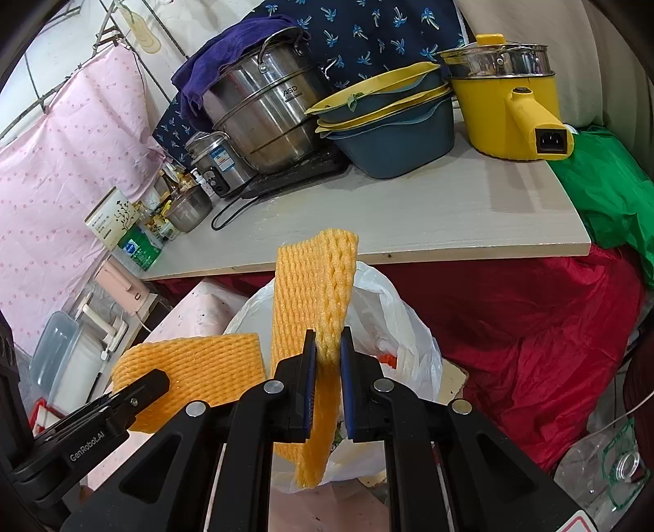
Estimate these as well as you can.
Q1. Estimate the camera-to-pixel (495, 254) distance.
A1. approximately 0.196 m

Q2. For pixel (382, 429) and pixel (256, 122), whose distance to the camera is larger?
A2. pixel (256, 122)

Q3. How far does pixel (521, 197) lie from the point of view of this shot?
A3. approximately 0.208 m

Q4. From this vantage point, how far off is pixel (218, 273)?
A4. approximately 0.456 m

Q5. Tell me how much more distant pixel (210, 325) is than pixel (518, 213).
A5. approximately 0.198 m

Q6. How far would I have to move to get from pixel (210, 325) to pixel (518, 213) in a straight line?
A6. approximately 0.467 m

